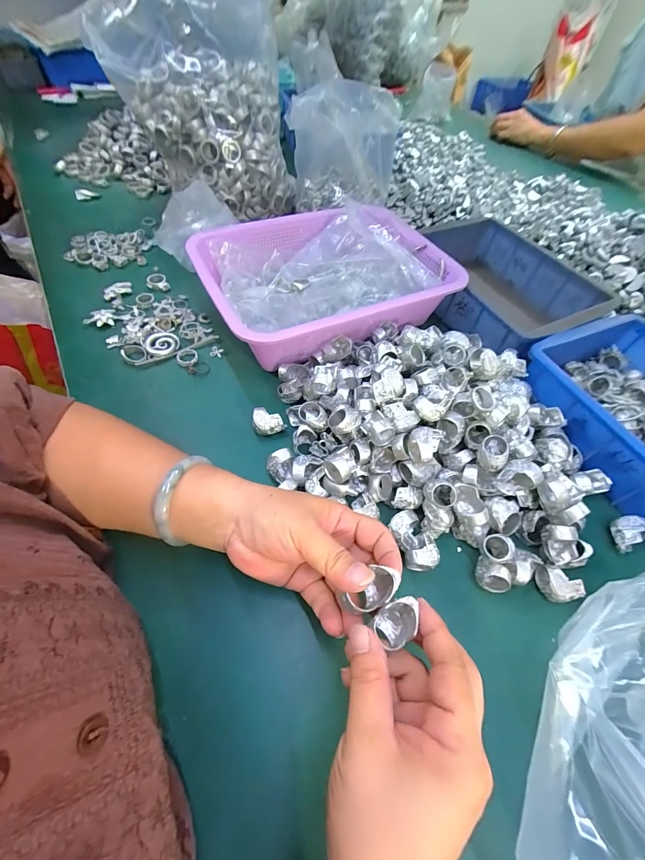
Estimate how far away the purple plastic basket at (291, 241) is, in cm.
45.2
